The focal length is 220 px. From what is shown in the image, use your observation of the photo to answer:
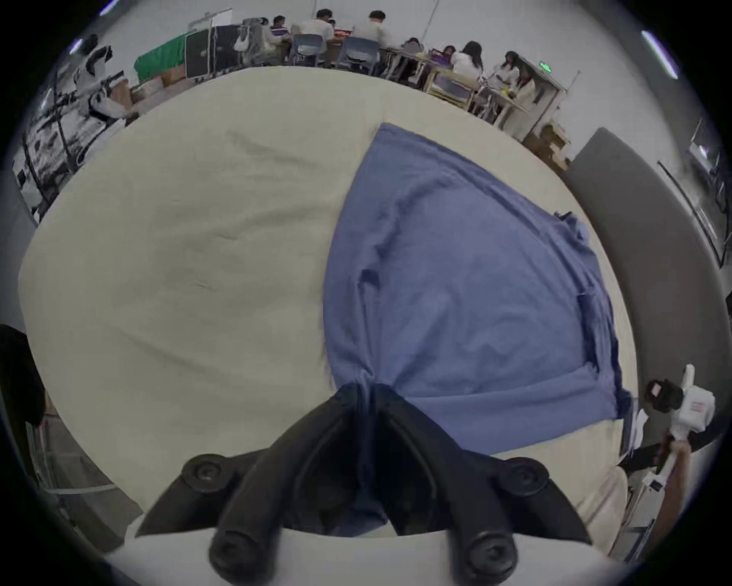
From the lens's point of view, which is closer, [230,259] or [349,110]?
[230,259]

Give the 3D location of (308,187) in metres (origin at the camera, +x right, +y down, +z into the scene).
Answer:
(-0.064, -0.118, 0.217)

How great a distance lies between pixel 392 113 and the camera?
0.408 meters

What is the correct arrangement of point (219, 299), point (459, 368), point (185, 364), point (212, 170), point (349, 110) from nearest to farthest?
point (185, 364)
point (219, 299)
point (459, 368)
point (212, 170)
point (349, 110)

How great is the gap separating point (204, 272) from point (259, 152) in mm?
195

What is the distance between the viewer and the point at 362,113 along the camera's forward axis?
0.364 meters

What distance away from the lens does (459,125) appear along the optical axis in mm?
527

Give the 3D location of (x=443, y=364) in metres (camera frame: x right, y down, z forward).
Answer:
(0.065, 0.060, 0.169)

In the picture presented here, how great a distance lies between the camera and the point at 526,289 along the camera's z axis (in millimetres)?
239

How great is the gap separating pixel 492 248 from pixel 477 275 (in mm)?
84

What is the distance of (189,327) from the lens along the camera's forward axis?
0.128m

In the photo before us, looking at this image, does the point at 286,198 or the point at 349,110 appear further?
the point at 349,110

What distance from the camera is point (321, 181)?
0.228 meters

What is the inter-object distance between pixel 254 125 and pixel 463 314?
431 millimetres

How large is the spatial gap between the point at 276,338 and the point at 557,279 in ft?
1.267

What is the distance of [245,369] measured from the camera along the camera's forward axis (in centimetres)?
12.9

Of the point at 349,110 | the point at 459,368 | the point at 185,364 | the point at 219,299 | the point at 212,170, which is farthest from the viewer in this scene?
the point at 349,110

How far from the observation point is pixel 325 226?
0.657ft

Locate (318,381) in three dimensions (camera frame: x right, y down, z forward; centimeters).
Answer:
(-3.3, 6.1, 14.0)

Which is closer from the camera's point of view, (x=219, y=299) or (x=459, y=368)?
(x=219, y=299)

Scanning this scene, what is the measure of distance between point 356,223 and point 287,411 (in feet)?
0.579

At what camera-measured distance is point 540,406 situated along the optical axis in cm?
16.7

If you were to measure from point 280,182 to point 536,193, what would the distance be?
62.9cm
